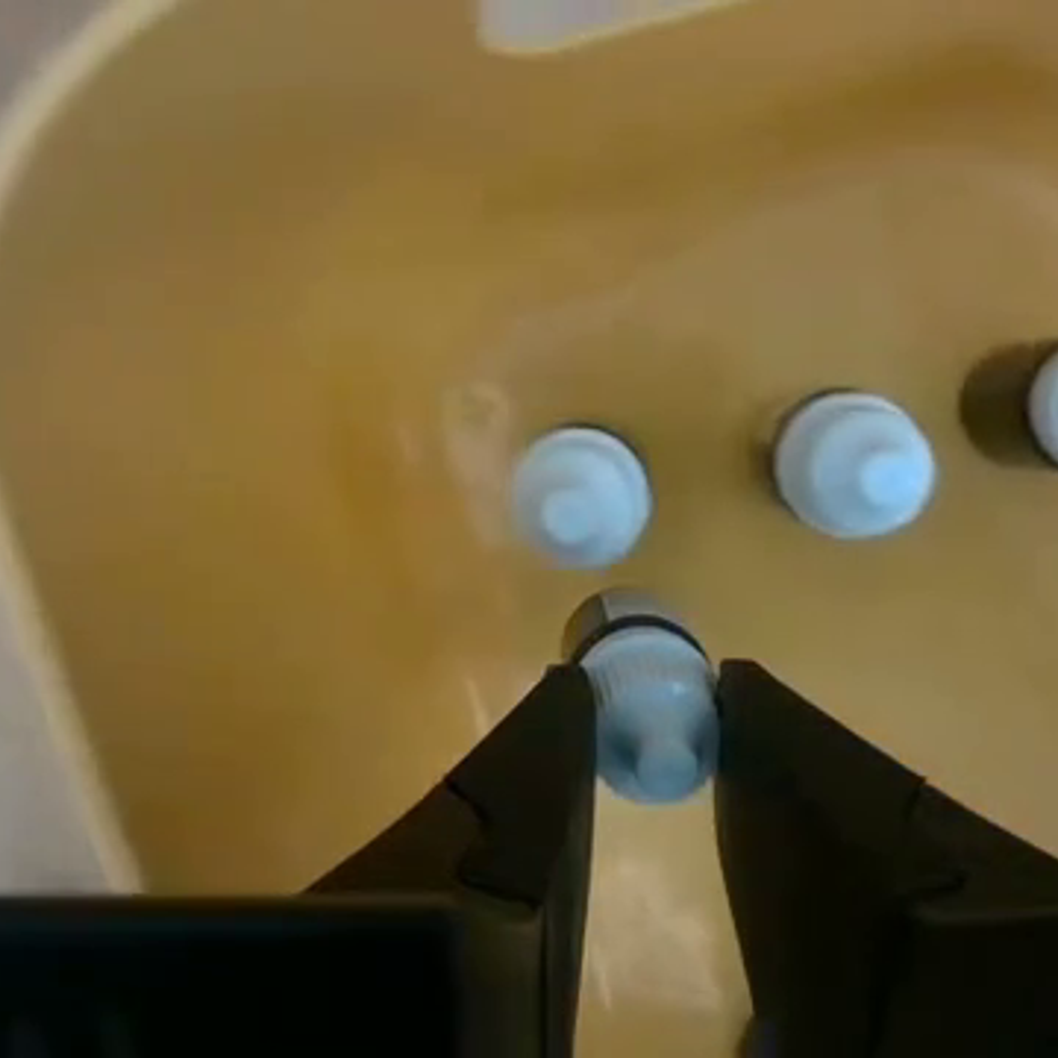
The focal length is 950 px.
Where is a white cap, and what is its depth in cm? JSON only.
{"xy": [853, 465], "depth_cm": 10.9}
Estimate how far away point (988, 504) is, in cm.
14.7
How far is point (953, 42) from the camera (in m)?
0.124
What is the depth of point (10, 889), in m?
0.167
